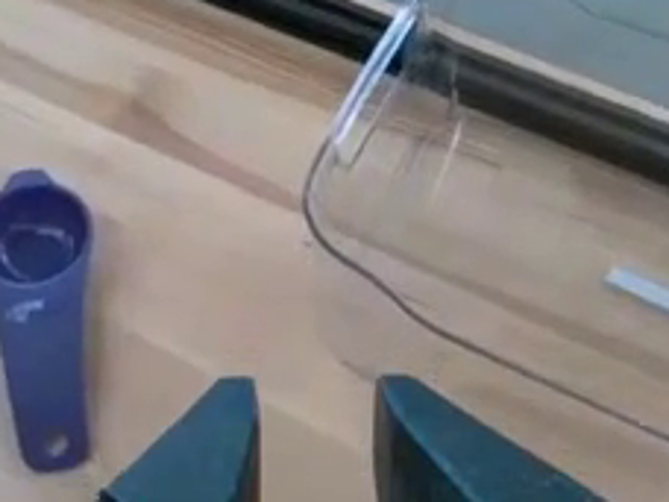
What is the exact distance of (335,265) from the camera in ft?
1.432

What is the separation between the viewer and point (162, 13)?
50.7cm

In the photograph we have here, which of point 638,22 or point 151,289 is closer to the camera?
point 151,289

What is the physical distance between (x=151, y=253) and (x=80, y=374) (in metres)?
0.071

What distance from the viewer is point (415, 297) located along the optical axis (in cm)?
43.1

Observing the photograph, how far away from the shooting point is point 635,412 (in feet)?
1.343

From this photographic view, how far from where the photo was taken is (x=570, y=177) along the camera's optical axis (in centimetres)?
46.5

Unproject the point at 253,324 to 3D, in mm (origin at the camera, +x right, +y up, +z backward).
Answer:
(-37, -32, -420)

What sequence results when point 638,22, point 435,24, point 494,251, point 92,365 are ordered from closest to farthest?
point 92,365 → point 494,251 → point 435,24 → point 638,22

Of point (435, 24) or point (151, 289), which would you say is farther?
point (435, 24)

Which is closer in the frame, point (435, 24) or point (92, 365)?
point (92, 365)

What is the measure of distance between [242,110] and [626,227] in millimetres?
191

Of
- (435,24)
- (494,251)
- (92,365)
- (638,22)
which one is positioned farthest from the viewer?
(638,22)

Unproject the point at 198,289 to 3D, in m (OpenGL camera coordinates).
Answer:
(-0.063, -0.017, -0.427)

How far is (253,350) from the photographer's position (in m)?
0.414

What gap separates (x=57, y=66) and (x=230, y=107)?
0.096m

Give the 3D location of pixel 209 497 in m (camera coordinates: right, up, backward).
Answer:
(-0.010, -0.019, -0.073)

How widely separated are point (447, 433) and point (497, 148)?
394 millimetres

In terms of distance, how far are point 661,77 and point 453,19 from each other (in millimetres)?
105

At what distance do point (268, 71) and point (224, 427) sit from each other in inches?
16.40

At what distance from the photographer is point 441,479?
0.269ft

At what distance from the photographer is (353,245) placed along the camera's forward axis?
0.442m

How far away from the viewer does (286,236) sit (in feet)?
1.453
